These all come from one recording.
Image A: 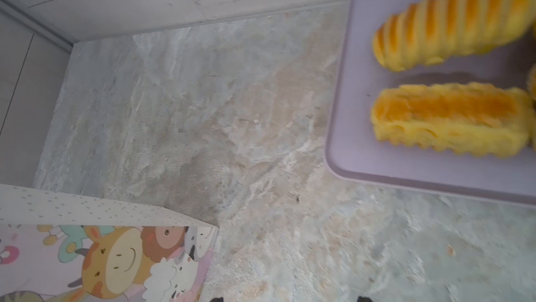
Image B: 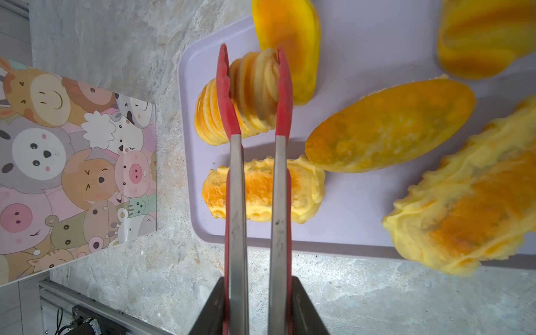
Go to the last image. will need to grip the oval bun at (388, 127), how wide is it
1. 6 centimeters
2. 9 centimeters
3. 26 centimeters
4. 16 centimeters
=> 1. 6 centimeters
